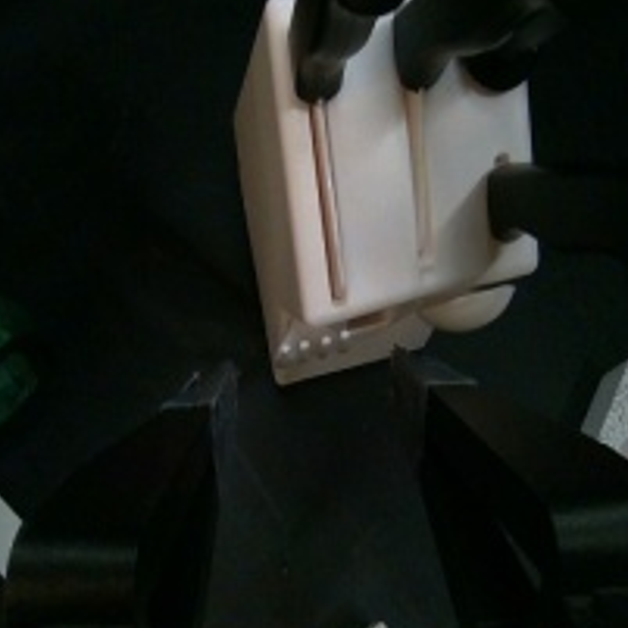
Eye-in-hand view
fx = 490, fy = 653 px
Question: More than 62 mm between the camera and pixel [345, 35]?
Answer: yes

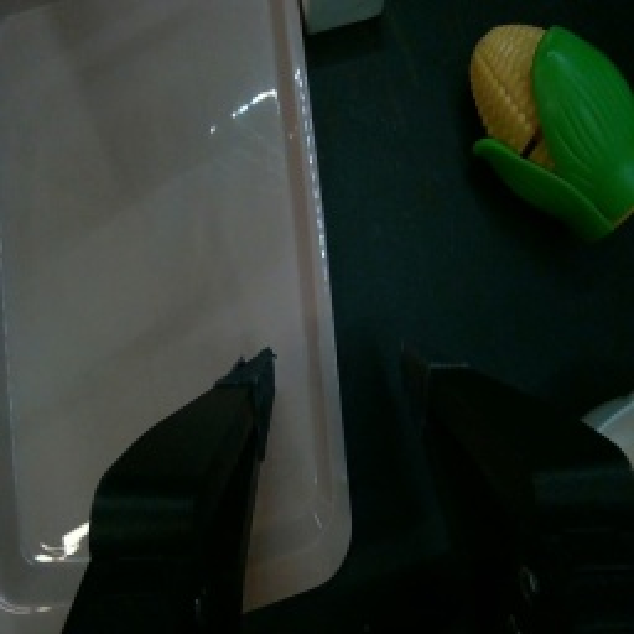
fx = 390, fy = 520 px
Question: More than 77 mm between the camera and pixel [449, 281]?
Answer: yes

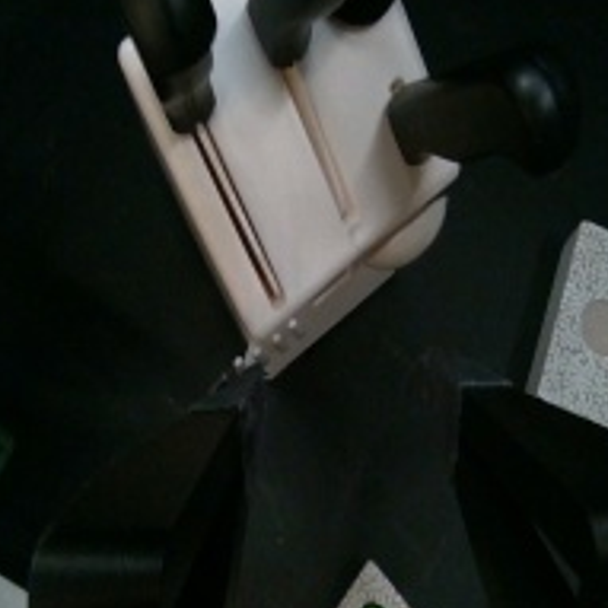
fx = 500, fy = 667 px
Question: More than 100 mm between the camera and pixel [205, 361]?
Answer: yes

